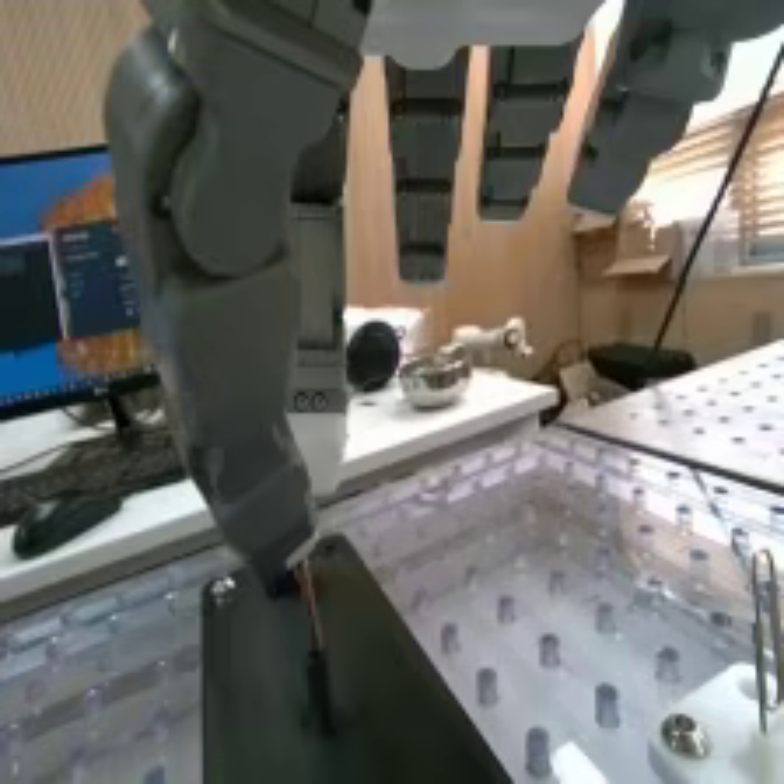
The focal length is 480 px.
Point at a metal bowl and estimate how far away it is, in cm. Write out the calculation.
Position in the image: (439, 379)
Opposite edges: (403, 390), (469, 368)
Apparent size = √((469 - 403)² + (390 - 368)²) = 70 px
Real size ≈ 11.0 cm
Distance = focal length · real size / apparent size = 480 · 11.0 / 70 = 75.4 cm
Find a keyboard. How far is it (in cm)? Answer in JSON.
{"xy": [148, 460], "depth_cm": 70.1}
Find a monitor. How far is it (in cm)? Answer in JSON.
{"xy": [68, 306], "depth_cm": 81.2}
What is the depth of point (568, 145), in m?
3.190
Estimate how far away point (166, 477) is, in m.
0.642
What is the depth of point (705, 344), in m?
2.505
